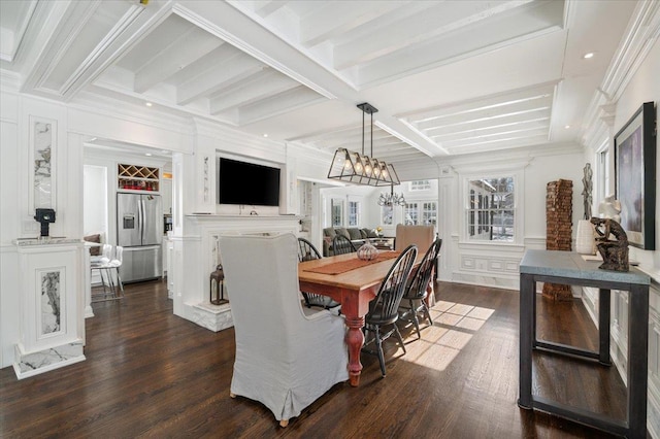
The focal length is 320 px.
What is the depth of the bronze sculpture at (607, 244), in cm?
195.0
